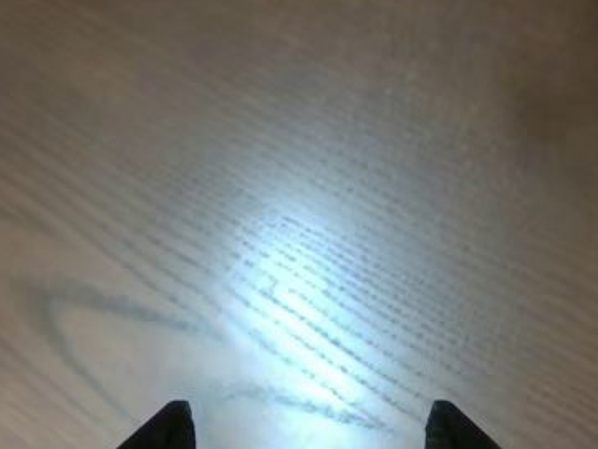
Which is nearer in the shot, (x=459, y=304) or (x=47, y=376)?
(x=459, y=304)

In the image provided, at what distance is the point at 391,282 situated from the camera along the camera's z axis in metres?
0.21

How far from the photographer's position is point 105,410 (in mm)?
273

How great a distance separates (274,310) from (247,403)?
0.05 meters

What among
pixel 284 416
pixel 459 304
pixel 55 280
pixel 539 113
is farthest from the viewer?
pixel 55 280

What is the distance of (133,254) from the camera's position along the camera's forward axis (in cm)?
24.6

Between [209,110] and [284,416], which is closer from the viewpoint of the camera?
[209,110]

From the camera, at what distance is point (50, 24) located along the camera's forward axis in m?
0.23

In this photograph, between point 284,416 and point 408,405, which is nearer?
point 408,405

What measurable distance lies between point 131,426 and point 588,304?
218mm

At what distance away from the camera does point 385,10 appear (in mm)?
187

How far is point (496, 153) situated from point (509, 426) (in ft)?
0.35

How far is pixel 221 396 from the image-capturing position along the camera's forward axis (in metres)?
0.25

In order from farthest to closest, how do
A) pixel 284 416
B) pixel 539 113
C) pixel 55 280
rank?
pixel 55 280
pixel 284 416
pixel 539 113

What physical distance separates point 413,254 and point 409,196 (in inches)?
0.87

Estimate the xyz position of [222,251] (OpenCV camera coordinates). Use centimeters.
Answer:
(-3.2, 1.2, 23.0)

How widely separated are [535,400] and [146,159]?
184 millimetres

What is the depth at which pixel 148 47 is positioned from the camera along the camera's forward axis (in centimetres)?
22.1

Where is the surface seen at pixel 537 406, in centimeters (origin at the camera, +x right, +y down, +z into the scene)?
(9.1, 6.9, 19.9)

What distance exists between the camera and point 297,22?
7.81 inches

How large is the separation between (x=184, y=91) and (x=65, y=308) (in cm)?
12.7

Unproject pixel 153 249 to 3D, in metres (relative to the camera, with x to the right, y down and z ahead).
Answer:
(-0.065, 0.011, 0.241)

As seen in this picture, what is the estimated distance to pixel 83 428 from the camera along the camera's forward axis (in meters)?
0.28
